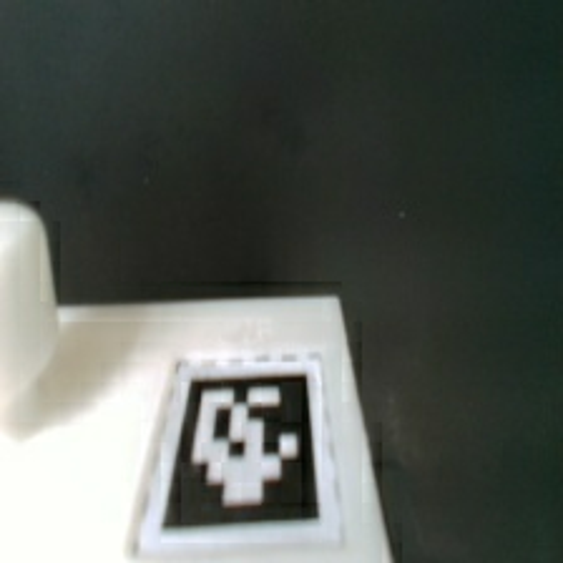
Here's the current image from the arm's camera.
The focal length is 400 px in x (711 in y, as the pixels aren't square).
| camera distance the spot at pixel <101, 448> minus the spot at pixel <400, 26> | -5.1 centimeters. |
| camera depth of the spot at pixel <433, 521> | 16.3 centimeters. |
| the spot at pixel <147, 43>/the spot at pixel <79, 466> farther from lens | The spot at pixel <147, 43>. |
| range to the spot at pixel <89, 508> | 6.3 centimeters. |
